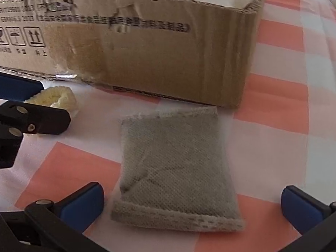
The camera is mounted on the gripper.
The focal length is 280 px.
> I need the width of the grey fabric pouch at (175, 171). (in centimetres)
About 6.3 cm
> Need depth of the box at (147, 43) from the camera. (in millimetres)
About 165 mm
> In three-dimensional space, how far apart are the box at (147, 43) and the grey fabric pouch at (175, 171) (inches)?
About 3.1 in
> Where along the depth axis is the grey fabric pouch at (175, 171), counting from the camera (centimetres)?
About 15.2 cm
